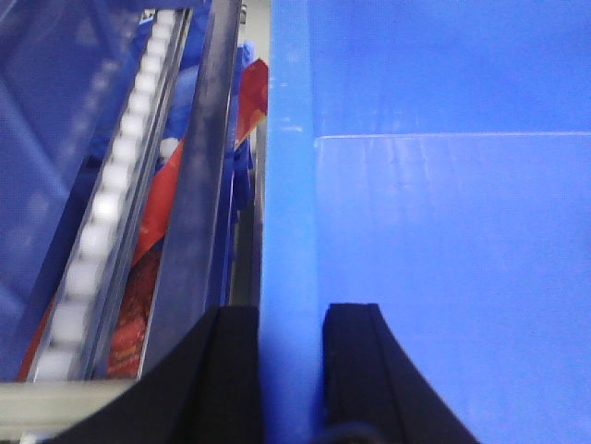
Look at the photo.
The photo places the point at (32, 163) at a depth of 33.0 cm.
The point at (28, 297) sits 30.2 cm from the camera.
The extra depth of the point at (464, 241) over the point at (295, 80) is 12.2 cm.
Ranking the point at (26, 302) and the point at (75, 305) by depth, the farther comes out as the point at (75, 305).
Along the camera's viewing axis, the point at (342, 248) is 30.2 cm out.
